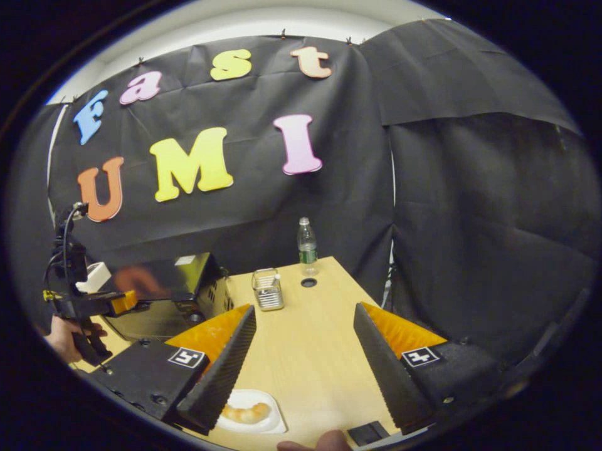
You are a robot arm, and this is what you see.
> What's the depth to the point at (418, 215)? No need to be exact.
Roughly 82 centimeters
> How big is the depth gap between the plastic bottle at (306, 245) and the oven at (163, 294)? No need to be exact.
Roughly 36 centimeters
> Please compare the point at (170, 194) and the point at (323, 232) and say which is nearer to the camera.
The point at (170, 194)
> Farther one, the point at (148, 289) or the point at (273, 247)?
The point at (273, 247)
